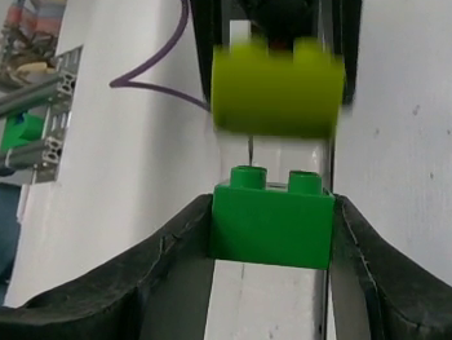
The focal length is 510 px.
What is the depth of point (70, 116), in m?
0.83
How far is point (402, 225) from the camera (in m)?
0.42
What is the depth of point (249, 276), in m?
0.50
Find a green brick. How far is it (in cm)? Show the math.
Position in the image: (264, 224)
Edges: (268, 264), (275, 188)
Apparent size = sqrt((275 - 268)^2 + (264 - 188)^2) = 76 px
Physical size: about 2.0 cm
Distance from the camera = focal length * physical size / apparent size = 510 * 2.0 / 76 = 13.4 cm
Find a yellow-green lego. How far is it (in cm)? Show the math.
Position in the image: (270, 93)
Edges: (212, 88), (342, 88)
Apparent size = 342 - 212 = 130 px
Physical size: about 3.1 cm
Distance from the camera = focal length * physical size / apparent size = 510 * 3.1 / 130 = 12.2 cm
